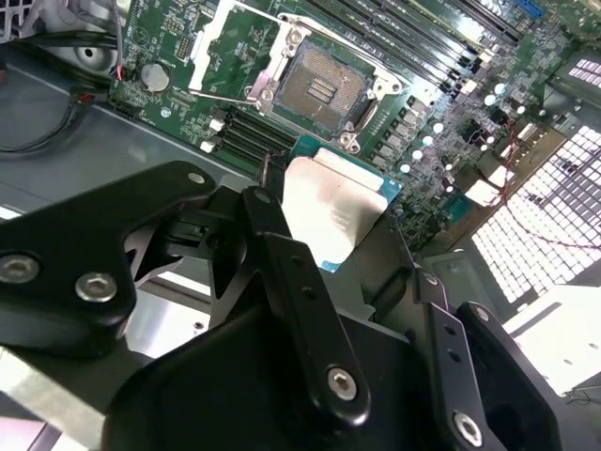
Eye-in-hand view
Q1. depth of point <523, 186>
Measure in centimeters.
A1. ~28.1 cm.

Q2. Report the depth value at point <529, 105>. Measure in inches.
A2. ~11.1 in.

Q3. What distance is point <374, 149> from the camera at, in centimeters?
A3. ~30.7 cm.

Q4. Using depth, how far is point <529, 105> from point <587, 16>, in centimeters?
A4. ~8.8 cm.

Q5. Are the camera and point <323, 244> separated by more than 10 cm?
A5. Yes.

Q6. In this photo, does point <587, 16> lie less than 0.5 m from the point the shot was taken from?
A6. Yes.

